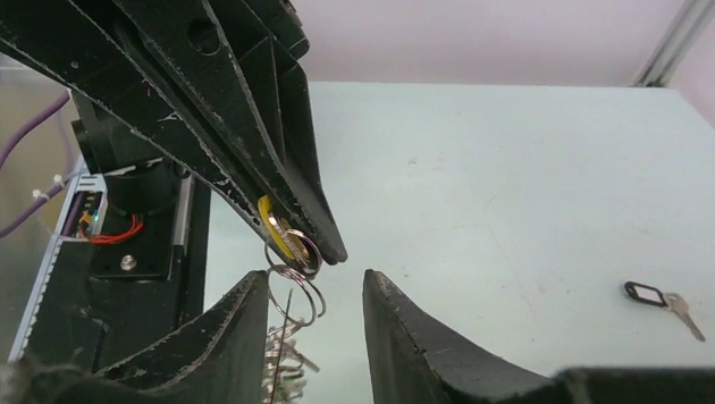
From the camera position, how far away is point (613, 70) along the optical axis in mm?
853

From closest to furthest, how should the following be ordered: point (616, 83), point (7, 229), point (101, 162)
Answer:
point (101, 162), point (7, 229), point (616, 83)

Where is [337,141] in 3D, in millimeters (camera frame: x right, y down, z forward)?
(-27, -76, 617)

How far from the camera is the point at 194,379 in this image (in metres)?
0.066

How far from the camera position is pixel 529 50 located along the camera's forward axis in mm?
799

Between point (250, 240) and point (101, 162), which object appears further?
point (250, 240)

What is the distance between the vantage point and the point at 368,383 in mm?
404

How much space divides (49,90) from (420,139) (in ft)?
1.610

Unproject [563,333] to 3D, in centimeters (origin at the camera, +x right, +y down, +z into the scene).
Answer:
(19.1, 12.3, 46.6)

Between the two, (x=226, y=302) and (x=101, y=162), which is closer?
(x=226, y=302)

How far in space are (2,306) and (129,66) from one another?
39.4 cm

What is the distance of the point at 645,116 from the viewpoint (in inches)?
29.27

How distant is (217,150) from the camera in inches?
5.51

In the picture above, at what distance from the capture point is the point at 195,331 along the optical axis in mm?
91

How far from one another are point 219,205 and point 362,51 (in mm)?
367

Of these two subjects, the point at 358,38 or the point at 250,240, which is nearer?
the point at 250,240

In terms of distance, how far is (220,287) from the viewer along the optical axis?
1.467ft

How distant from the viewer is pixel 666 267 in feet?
1.781

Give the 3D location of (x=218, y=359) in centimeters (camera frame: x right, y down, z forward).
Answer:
(-2.3, 2.6, 7.8)

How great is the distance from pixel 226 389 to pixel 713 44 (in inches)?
35.71

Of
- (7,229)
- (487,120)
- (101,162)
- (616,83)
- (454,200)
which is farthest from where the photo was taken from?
(616,83)

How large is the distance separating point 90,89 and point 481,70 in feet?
2.492

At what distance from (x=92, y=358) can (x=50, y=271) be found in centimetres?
10.6
